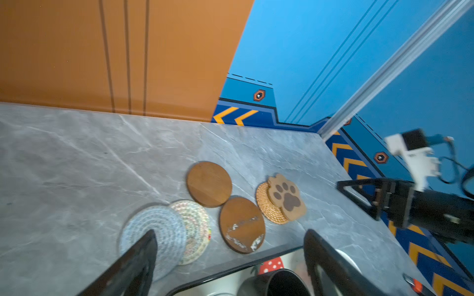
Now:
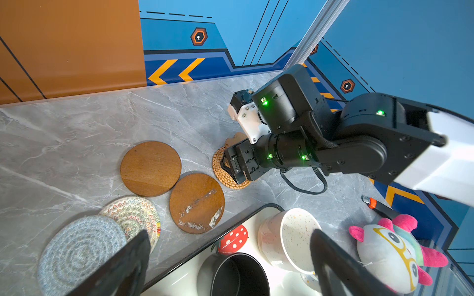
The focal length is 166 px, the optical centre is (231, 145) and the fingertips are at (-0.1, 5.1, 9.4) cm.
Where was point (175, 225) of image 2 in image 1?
[222, 237]
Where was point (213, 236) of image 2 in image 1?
[253, 260]
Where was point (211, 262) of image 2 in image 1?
[252, 280]
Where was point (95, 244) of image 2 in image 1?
[163, 230]
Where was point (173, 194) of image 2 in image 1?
[223, 210]
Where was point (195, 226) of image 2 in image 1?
[239, 243]
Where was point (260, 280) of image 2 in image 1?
out of view
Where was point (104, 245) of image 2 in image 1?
[169, 233]
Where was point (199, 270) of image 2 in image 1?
[239, 287]
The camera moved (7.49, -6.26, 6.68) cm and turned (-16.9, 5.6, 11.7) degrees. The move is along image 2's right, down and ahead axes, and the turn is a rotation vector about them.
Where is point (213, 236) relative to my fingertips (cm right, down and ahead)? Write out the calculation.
In image 1: (253, 260)
Lens distortion: small
With the camera's turn undone = (253, 260) rotated by (16.9, -5.6, -11.7) degrees = (250, 194)
Disparity in y = 194 - 236 = -42 px
Pixels from centre = 194 - 145 = 49 px
Depth = (focal length * move down - pixels from centre * move ahead) / disparity = (166 * (-6.26) - 49 * 6.68) / (-42) = (-1039.16 - 327.32) / (-42) = -1366.48 / (-42) = 32.5 cm
Right of the camera ~ -3.4 cm
Down from the camera ~ 16.8 cm
From the fingertips = (right, down, depth) - fingertips = (-3.4, 16.8, 32.5) - (-0.1, 5.1, 9.4) = (-3.3, 11.7, 23.1) cm
Would closing now pinch that exact spot? no
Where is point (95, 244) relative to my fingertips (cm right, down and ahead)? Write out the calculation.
In image 1: (163, 230)
Lens distortion: small
With the camera's turn undone = (163, 230) rotated by (16.9, -5.6, -11.7) degrees = (165, 189)
Disparity in x = 165 - 95 = 70 px
Pixels from centre = 165 - 231 = -66 px
Depth = (focal length * move right - pixels from centre * move ahead) / disparity = (166 * 7.49 - (-66) * 6.68) / 70 = (1243.34 - (-440.88)) / 70 = 1684.22 / 70 = 24.1 cm
Right of the camera ~ -19.7 cm
Down from the camera ~ 13.5 cm
From the fingertips = (right, down, depth) - fingertips = (-19.7, 13.5, 24.1) - (-0.1, 5.1, 9.4) = (-19.6, 8.4, 14.7) cm
Would closing now pinch that exact spot? no
